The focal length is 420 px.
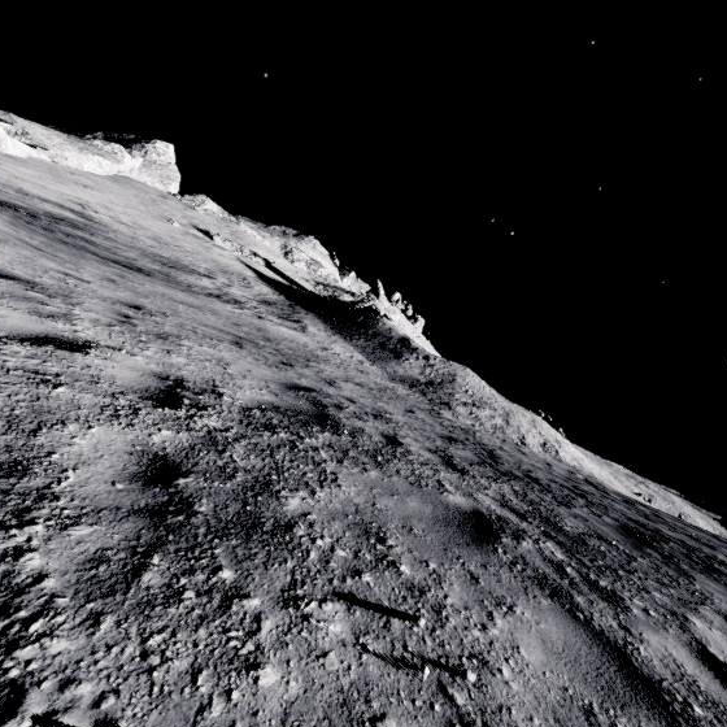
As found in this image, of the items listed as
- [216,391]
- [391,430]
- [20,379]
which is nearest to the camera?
[20,379]

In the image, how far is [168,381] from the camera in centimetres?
420

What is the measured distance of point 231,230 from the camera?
45645 mm

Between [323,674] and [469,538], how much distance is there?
217cm

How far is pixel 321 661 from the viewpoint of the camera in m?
1.58

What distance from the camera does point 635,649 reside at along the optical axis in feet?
8.54

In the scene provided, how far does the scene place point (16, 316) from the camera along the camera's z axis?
3.86 meters

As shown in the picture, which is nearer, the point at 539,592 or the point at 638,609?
the point at 539,592

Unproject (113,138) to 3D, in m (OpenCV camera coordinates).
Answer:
(-27.58, -24.83, 48.34)

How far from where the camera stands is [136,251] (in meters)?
20.8

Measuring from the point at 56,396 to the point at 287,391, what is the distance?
3691 millimetres

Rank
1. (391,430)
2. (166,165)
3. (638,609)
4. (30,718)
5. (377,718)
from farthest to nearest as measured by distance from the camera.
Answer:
(166,165), (391,430), (638,609), (377,718), (30,718)

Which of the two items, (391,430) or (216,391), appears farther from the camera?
(391,430)

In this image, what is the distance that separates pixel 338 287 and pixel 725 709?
2018 inches

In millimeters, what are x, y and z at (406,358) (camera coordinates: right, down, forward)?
(2685, -217, 25039)

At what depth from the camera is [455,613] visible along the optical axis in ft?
7.36

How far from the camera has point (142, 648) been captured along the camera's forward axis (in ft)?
4.50

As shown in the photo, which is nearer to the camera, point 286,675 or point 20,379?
point 286,675

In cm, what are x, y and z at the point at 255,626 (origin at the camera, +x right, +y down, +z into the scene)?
(-43, 106, 164)

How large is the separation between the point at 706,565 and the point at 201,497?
732 centimetres

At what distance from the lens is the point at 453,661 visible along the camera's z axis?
1.86 meters

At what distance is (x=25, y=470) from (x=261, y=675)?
149 centimetres

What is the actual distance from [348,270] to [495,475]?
179 ft
